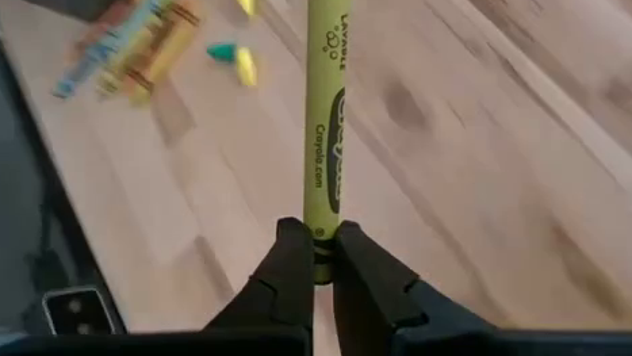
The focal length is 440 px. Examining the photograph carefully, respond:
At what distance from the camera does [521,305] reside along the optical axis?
0.226 metres

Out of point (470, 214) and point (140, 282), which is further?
point (140, 282)

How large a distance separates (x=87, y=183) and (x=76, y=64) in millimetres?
109

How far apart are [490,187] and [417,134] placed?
1.90 inches

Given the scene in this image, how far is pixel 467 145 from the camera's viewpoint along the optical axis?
24.4cm

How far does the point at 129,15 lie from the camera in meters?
0.350

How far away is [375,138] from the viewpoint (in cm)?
26.3

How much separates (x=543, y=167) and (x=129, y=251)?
27.9cm

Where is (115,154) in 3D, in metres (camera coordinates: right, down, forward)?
(-0.160, -0.018, 0.339)

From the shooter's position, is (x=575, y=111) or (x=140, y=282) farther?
(x=140, y=282)

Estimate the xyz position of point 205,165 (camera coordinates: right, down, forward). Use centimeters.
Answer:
(-7.9, -0.9, 30.7)

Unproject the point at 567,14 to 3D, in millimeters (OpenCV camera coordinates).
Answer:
(130, -85, 232)

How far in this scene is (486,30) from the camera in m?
0.247

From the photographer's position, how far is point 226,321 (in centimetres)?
6.1

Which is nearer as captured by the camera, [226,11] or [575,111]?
[575,111]

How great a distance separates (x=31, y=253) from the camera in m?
0.317

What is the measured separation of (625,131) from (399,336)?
215 mm

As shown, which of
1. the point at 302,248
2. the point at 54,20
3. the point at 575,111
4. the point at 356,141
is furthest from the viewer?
the point at 54,20

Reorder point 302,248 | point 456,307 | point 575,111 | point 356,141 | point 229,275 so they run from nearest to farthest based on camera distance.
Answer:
point 456,307 → point 302,248 → point 575,111 → point 356,141 → point 229,275

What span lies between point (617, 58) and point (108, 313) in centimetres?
34.9

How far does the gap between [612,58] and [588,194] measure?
6.8cm

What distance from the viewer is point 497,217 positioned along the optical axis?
23.5 centimetres

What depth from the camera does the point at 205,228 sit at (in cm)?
30.1
